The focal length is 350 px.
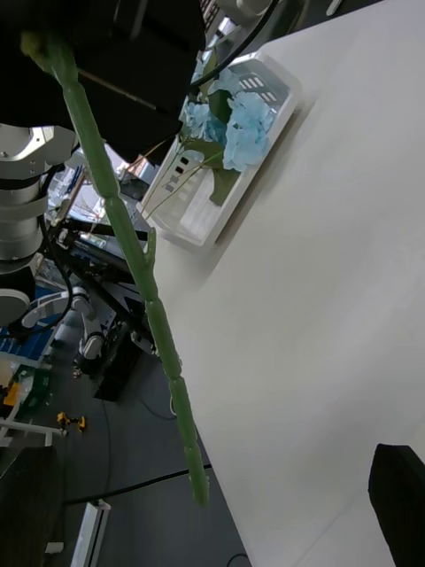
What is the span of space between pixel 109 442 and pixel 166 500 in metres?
0.896

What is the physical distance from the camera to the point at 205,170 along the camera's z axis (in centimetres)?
86.0

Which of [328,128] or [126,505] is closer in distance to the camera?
[328,128]

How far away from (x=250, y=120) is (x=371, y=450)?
0.533 metres

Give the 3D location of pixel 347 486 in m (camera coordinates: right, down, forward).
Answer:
(0.131, 0.190, 0.324)

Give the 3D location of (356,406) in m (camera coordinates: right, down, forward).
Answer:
(0.149, 0.122, 0.346)

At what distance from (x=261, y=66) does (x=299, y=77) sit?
0.126 meters

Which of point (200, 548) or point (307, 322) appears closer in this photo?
point (307, 322)

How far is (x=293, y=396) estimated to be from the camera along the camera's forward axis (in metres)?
0.414

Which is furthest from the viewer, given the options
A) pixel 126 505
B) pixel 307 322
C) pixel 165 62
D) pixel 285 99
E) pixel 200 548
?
pixel 126 505

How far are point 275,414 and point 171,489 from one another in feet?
5.360

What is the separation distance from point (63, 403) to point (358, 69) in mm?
4022

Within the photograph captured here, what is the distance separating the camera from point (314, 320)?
0.432 metres

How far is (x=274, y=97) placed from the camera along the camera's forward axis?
2.230 ft

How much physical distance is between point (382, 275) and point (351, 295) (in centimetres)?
4.2

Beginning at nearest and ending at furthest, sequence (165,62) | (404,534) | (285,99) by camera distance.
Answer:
(404,534), (165,62), (285,99)

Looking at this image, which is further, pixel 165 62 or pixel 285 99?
pixel 285 99

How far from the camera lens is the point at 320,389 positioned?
0.387 metres

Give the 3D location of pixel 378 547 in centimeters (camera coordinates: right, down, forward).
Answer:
(14.2, 21.9, 28.6)

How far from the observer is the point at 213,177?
32.52 inches

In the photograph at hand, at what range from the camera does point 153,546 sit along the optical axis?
1.709 metres

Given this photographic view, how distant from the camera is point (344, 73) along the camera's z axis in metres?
0.573

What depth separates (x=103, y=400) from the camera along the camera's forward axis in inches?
113.63
